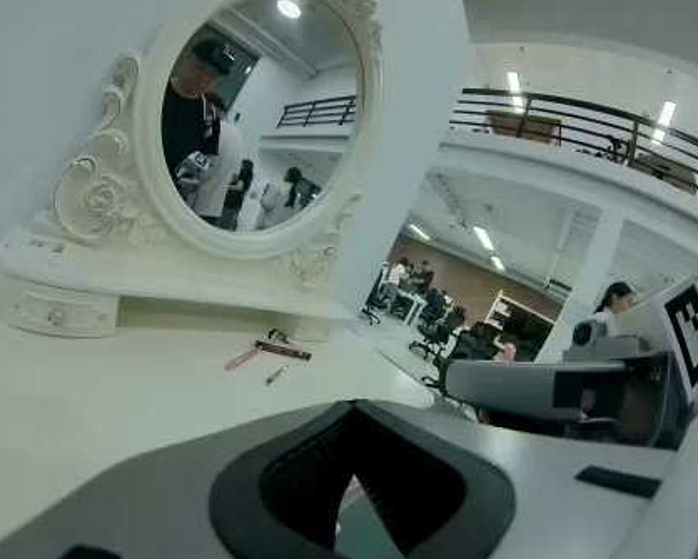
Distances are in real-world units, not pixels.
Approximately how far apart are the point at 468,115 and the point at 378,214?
3204 mm

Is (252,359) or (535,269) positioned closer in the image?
(252,359)

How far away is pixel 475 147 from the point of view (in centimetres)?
256.6

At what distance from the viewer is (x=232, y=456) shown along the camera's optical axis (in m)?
0.06

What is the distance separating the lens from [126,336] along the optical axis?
1.074 ft

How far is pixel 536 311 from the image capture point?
14.561ft

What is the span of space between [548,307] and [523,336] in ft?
2.60

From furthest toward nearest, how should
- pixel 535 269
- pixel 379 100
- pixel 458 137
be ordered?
pixel 535 269
pixel 458 137
pixel 379 100

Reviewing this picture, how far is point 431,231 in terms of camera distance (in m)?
4.98

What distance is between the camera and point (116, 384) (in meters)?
0.24

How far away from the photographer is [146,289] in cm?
32.6

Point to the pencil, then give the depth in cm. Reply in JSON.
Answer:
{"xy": [246, 356], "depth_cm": 45.3}

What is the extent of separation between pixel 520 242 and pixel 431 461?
5.11 m

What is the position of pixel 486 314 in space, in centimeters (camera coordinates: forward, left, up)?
(480.0, -282.8, -71.5)

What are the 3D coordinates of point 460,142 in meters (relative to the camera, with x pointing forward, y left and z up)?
(2.665, -1.323, 1.631)

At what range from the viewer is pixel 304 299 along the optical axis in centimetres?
67.2

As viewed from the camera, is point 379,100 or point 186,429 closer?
point 186,429

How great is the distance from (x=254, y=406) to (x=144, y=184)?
1.362ft
